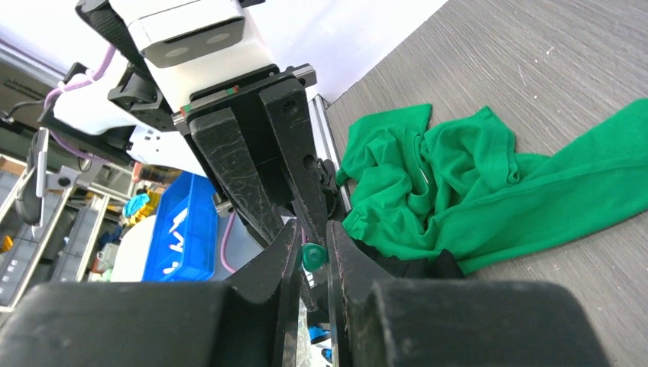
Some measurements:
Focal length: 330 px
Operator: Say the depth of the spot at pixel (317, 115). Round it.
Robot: 28 in
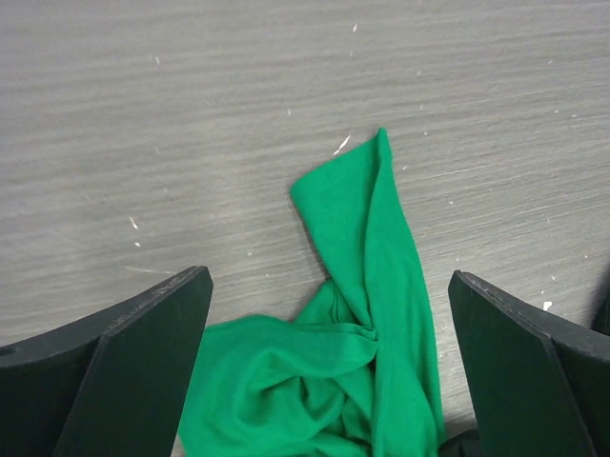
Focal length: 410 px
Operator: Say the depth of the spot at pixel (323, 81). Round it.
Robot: 15 in
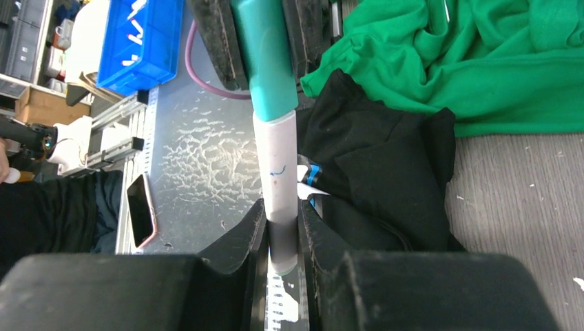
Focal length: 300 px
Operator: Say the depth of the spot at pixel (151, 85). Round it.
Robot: 27 in
